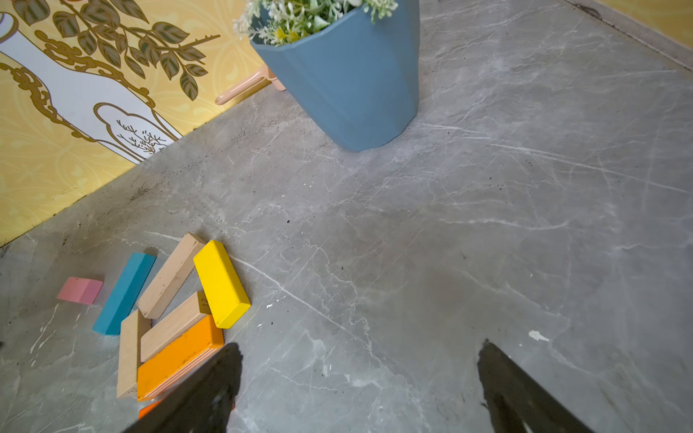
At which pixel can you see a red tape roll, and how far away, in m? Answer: Can't see any red tape roll
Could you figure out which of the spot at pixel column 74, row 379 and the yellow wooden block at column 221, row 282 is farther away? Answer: spot at pixel column 74, row 379
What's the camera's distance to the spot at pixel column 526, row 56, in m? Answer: 0.250
